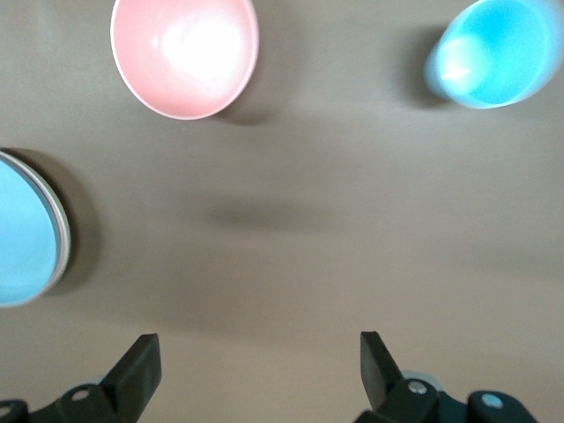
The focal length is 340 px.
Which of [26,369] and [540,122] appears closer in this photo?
[540,122]

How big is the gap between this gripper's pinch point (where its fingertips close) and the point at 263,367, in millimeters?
317

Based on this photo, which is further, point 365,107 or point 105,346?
point 105,346

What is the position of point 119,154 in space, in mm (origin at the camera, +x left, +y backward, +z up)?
(191, -394, 68)

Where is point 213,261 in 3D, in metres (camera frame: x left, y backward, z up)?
(0.086, -0.414, -0.059)

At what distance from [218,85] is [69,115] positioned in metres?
0.189

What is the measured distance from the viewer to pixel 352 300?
40.0 cm

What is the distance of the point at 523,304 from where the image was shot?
0.372 metres

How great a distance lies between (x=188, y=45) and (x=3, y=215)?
31.4 cm

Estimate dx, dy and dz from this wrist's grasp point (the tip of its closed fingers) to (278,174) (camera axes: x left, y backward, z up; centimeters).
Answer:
(-0.4, -21.0, 10.1)

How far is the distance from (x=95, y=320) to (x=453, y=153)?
49.2cm

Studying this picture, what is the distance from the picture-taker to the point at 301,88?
13.60 inches

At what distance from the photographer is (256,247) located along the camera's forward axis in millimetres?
401

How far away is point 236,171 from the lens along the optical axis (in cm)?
37.9

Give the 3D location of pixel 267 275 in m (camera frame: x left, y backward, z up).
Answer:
(0.020, -0.409, -0.075)

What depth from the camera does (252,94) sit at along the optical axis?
1.162 feet

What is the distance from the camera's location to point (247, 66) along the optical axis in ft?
1.057

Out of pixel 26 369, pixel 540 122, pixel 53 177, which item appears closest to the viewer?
pixel 540 122

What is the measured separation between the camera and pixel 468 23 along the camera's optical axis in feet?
0.966

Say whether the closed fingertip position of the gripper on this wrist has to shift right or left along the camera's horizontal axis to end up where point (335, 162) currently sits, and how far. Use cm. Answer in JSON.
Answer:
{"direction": "right", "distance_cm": 6.5}

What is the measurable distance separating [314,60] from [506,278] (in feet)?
1.008

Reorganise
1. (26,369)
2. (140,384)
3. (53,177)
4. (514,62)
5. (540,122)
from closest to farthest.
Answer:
1. (140,384)
2. (514,62)
3. (540,122)
4. (53,177)
5. (26,369)

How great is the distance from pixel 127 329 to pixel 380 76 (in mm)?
444

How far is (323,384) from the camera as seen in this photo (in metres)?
0.440

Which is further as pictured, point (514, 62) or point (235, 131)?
point (235, 131)

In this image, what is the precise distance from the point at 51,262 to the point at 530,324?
0.569 meters

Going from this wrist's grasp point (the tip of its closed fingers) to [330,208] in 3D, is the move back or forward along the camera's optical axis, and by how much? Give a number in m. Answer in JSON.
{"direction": "forward", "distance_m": 0.211}
